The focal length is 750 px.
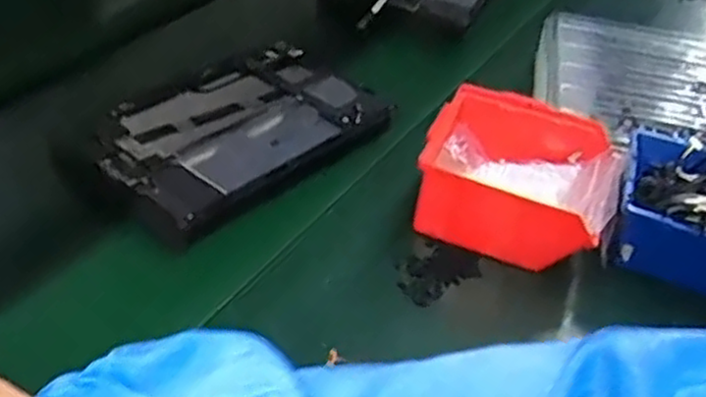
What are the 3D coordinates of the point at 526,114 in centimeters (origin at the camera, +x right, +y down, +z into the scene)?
(13.5, -6.5, 58.6)

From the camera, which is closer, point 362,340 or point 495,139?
point 362,340

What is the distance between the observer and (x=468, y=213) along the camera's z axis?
0.52 meters

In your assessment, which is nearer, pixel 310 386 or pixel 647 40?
pixel 310 386

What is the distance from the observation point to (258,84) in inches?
26.21

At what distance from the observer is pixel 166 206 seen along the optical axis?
529 millimetres

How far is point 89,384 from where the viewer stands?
1.006ft

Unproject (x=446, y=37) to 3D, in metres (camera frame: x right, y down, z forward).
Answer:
(0.097, -0.166, 0.787)

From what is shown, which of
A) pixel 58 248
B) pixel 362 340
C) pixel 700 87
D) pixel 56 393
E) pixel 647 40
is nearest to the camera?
pixel 56 393

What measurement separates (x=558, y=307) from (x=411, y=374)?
0.25 m

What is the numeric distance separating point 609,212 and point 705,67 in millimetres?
235

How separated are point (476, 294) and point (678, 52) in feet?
1.08

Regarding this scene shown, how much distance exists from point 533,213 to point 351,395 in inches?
9.55

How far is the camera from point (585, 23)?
2.341 ft

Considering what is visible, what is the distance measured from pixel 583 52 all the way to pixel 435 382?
1.535 ft

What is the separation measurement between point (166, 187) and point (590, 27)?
42.0cm

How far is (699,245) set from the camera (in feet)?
1.63

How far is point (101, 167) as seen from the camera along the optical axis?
1.811 ft

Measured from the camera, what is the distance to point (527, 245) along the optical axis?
520mm

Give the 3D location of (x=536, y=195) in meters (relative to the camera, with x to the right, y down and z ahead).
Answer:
(0.140, -0.003, 0.570)

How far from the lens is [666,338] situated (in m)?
0.28

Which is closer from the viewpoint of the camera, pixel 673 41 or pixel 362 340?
pixel 362 340

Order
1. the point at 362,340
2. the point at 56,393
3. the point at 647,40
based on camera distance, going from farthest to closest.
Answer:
1. the point at 647,40
2. the point at 362,340
3. the point at 56,393
